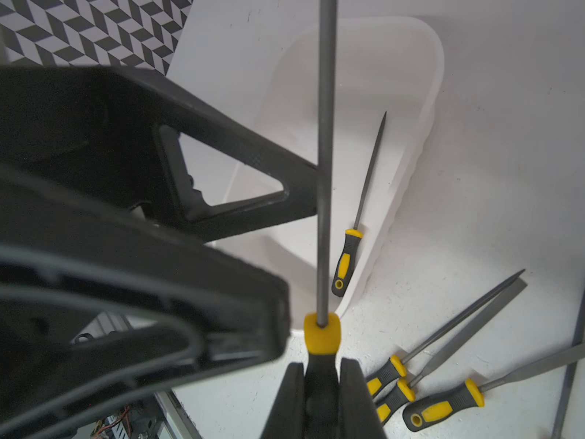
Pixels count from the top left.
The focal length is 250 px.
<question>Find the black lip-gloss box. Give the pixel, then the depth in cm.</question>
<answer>I can't answer that: there isn't a black lip-gloss box in the photo.</answer>
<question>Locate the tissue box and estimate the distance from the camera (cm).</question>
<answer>I can't tell, because I don't see any tissue box.</answer>
